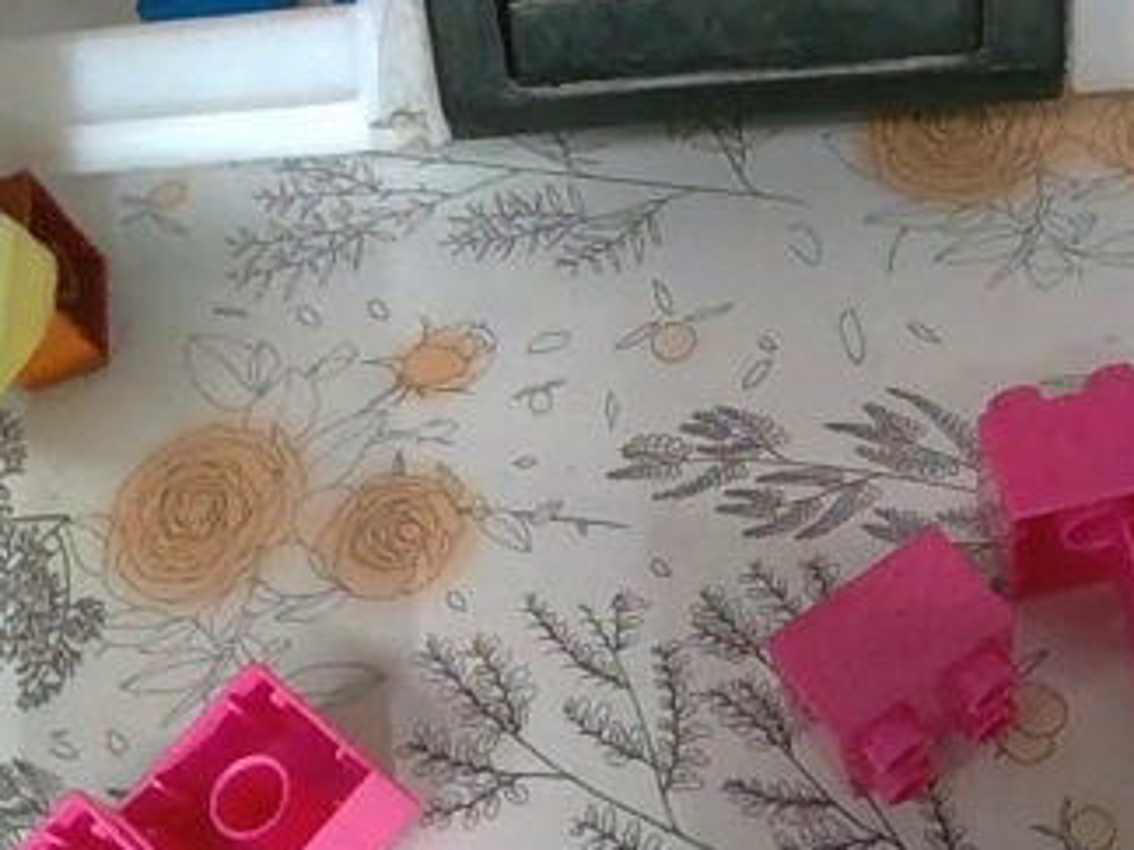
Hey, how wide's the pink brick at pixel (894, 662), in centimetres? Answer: 3.2
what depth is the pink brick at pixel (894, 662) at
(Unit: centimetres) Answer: 19.5
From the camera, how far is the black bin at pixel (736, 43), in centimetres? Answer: 26.0
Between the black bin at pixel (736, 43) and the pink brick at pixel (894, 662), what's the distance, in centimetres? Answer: 12.5
